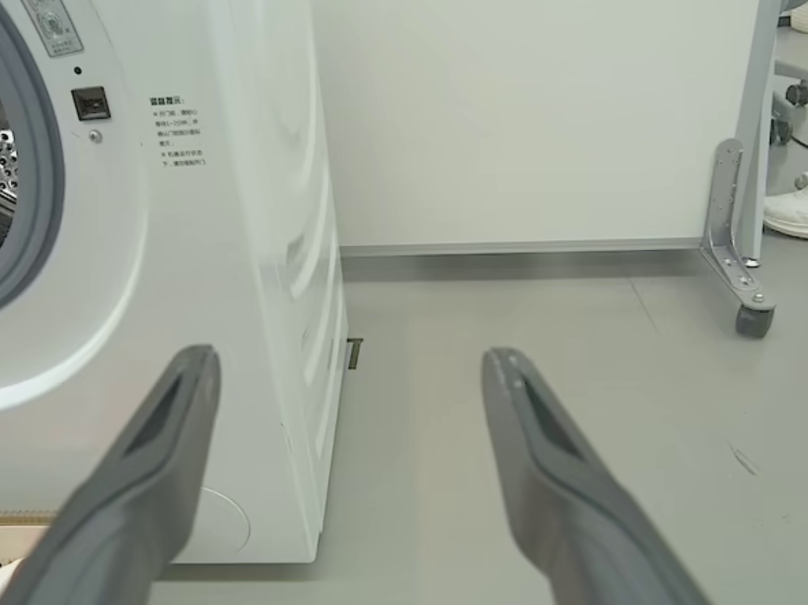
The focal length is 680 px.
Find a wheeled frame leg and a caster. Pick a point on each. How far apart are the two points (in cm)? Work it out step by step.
Wheeled frame leg: at (728, 262), depth: about 96.7 cm
Caster: at (752, 317), depth: about 88.8 cm
Gap in the image plane: about 7.9 cm
Depth gap = 96.7 - 88.8 = 7.9 cm
Total distance = sqrt(gap in the image plane^2 + depth gap^2) = sqrt(7.9^2 + 7.9^2) = 11.2 cm
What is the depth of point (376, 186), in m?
1.037
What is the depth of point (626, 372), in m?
0.873
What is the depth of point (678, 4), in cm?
84.0
